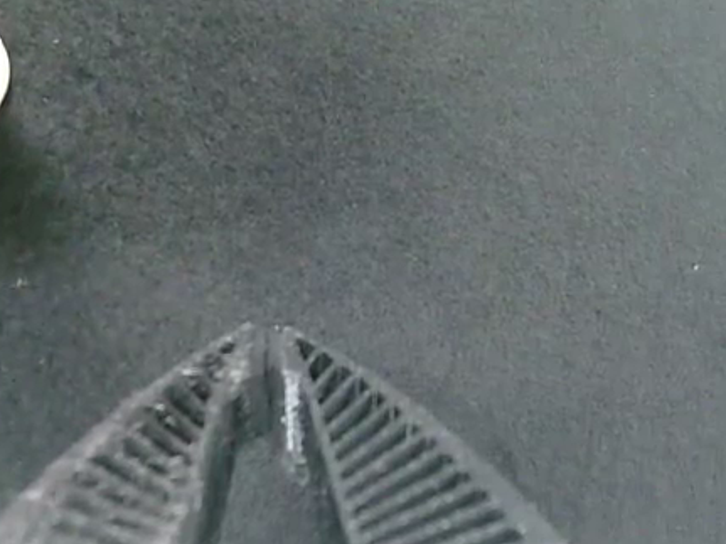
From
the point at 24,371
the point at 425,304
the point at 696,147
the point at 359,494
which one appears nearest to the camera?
the point at 359,494

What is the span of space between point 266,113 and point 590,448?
14.7cm

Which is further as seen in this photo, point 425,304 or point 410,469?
point 425,304

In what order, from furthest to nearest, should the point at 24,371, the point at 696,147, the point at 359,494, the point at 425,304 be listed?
the point at 696,147
the point at 425,304
the point at 24,371
the point at 359,494

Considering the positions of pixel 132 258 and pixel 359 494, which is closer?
pixel 359 494

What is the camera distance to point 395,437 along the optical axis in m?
0.110

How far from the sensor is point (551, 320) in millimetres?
250

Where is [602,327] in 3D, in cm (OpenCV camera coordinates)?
(8.0, 1.9, 25.6)

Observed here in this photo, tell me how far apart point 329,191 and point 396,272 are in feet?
0.110

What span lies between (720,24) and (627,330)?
16.8 cm

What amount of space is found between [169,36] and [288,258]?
0.274 ft

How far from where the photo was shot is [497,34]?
291mm

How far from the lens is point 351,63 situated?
26.3cm

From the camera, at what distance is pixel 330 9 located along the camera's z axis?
0.269 m

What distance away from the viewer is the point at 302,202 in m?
0.237

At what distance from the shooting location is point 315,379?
5.10 inches

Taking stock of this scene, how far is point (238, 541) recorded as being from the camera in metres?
0.194

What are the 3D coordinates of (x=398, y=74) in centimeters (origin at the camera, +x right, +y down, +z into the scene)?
(1.3, -7.0, 26.8)

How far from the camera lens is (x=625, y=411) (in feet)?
0.810

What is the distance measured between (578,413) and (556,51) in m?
0.144

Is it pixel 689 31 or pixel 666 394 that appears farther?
pixel 689 31

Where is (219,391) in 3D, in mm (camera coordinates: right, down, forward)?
(-23, 19, 120)

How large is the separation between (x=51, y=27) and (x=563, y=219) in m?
0.178
